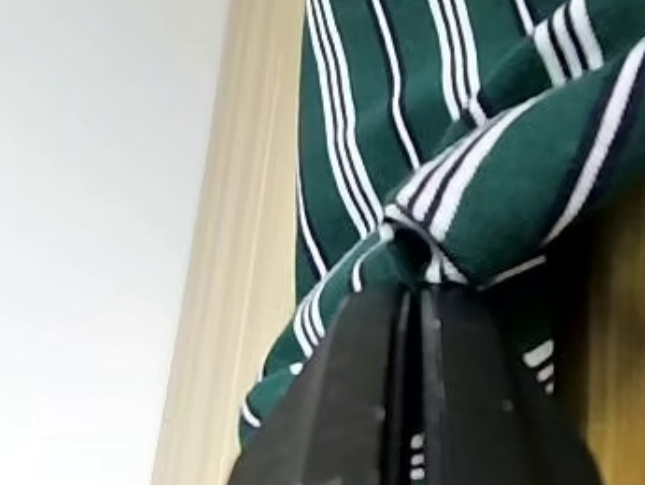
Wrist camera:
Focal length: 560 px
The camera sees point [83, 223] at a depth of sixty-six centimetres.
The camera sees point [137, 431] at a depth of sixty-three centimetres.
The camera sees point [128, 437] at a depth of sixty-three centimetres.
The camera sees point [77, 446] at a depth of sixty-one centimetres.
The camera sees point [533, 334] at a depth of ten centimetres.
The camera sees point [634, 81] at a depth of eight centimetres.
